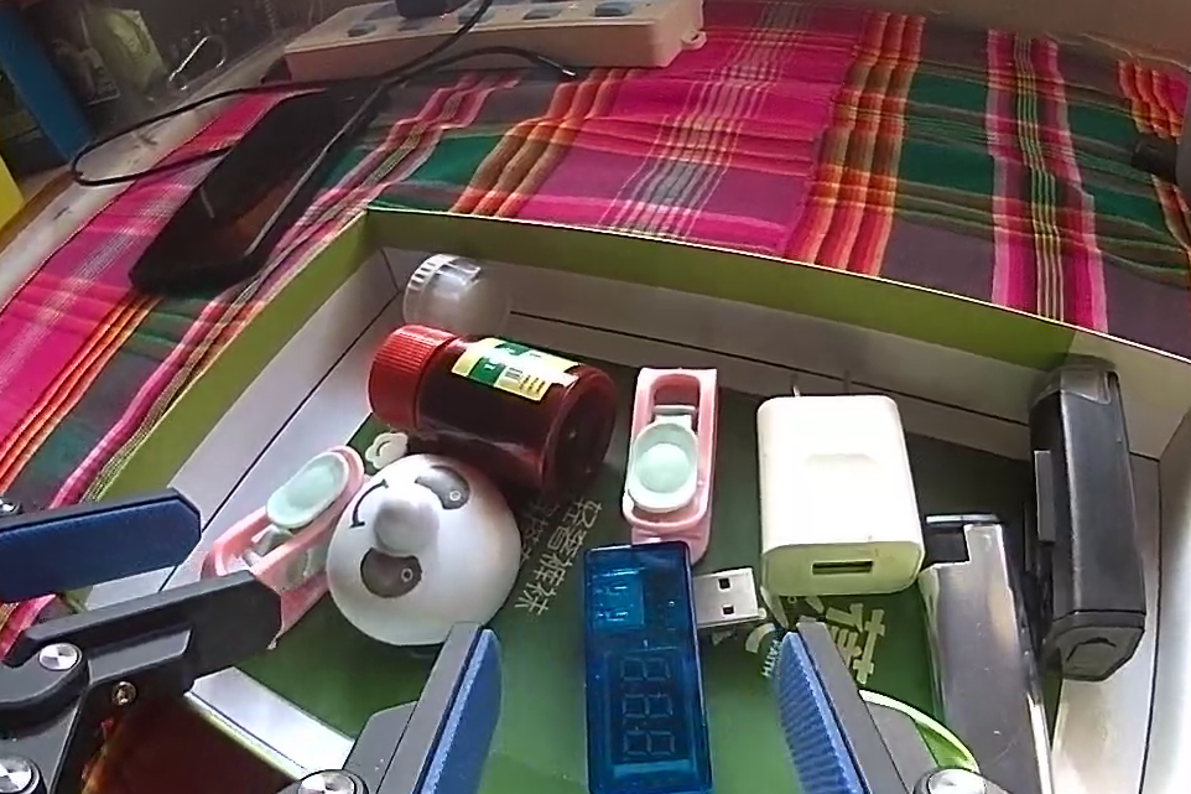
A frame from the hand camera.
Which image half, left or right, should the arm drop a lid in so it shares a side with the white charger?

Right

Seen by the camera, which item is not farther left, the white round toy or the white charger?

The white charger

